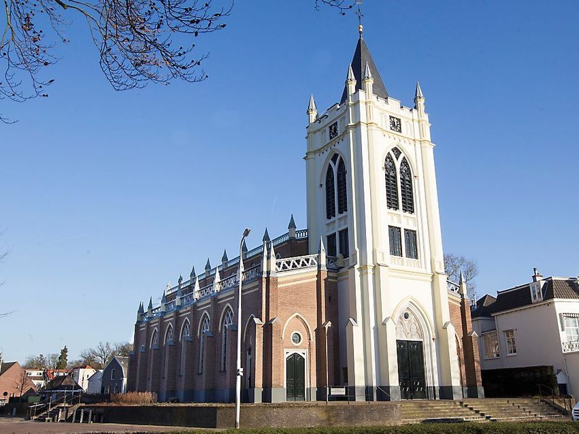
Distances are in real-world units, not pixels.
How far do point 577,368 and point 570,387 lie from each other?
1.34m

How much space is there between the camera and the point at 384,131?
36.8 m

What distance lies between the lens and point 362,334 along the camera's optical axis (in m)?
31.8

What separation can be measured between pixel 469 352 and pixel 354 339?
888 cm

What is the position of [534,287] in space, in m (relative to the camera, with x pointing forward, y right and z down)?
(38.58, 17.41, 5.01)

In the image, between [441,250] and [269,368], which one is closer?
[269,368]

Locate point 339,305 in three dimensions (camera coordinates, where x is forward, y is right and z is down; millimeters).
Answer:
(33758, 3099, 5413)

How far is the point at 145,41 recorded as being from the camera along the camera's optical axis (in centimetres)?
832

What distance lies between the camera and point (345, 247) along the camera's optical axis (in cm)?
3540

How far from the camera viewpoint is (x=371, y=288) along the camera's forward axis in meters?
32.4

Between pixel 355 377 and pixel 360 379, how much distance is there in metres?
0.34

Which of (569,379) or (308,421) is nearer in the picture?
(308,421)

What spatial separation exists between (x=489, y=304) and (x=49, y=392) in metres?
54.1

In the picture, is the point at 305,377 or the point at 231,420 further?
the point at 305,377

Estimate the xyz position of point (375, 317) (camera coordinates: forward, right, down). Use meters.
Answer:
(32.03, 5.01, 5.86)

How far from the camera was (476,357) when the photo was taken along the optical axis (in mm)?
34614

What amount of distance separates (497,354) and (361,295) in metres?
16.1

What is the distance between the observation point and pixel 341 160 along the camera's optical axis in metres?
37.5

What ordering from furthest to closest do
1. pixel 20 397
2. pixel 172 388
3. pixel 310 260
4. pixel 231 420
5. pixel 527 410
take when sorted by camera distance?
pixel 20 397 → pixel 172 388 → pixel 310 260 → pixel 527 410 → pixel 231 420

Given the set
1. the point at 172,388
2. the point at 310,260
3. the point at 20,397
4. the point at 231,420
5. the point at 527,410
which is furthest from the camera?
the point at 20,397

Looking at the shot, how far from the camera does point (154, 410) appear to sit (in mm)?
27919

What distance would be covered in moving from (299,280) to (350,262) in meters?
3.39

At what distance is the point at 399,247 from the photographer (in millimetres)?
35216
